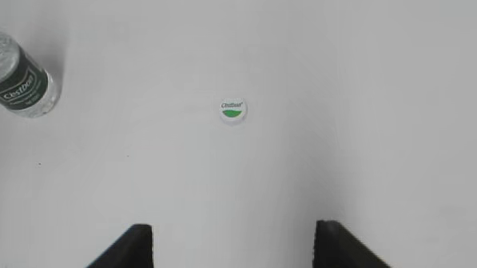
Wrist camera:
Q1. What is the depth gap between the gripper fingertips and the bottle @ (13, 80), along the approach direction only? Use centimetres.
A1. About 31 cm.

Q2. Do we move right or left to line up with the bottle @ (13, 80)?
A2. Left.

